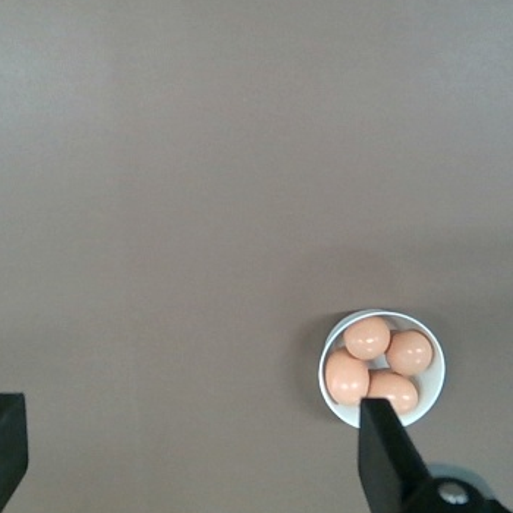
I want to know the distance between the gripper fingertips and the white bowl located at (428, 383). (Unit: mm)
434

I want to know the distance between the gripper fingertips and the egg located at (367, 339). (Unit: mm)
384

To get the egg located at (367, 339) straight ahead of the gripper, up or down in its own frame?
down

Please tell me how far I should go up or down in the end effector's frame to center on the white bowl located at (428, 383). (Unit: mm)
down: 153

